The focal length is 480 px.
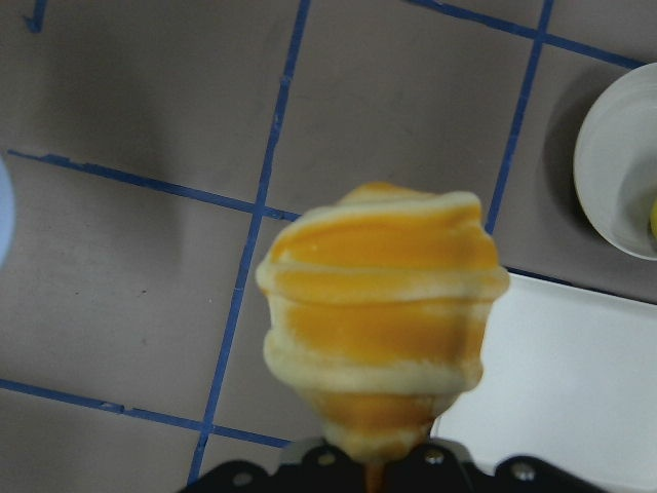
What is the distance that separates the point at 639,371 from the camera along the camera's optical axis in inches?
20.83

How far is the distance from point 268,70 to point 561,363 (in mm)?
439

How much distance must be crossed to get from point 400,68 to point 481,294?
0.42 m

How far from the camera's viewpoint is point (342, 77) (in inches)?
18.77

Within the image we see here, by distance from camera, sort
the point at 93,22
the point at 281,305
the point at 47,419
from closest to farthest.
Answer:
the point at 281,305 < the point at 93,22 < the point at 47,419

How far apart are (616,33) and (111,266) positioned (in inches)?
22.37

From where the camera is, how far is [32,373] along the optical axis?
0.49 m

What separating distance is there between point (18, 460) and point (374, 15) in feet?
1.94

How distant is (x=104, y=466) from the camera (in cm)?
50.9

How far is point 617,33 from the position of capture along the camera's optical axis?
1.597 feet

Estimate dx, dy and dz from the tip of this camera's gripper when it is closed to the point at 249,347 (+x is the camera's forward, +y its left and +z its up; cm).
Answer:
(34.3, 9.7, -4.9)

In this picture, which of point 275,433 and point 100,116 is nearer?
point 100,116

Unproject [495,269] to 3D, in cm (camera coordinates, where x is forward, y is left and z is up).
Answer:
(11.0, -3.8, -0.5)

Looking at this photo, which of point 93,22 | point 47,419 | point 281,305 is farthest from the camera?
point 47,419

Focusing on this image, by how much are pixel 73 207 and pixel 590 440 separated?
609 mm

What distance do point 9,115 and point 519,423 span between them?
61.8cm

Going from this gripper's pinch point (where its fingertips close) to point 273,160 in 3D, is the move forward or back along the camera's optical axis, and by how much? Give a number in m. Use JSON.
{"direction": "forward", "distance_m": 0.322}

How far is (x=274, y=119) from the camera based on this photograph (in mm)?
478

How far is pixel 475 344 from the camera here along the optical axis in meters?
0.11

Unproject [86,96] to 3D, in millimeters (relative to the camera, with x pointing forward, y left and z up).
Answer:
(465, 238, 147)

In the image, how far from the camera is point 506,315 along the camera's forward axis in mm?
513

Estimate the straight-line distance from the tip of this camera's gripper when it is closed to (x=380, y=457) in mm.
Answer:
51

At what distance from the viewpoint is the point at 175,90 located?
469 millimetres

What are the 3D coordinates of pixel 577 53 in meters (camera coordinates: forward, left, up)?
(0.487, -0.253, 0.197)

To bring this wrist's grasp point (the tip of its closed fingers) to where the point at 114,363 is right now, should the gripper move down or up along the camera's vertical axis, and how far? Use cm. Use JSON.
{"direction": "down", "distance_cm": 6.4}

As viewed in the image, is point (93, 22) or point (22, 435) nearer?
point (93, 22)
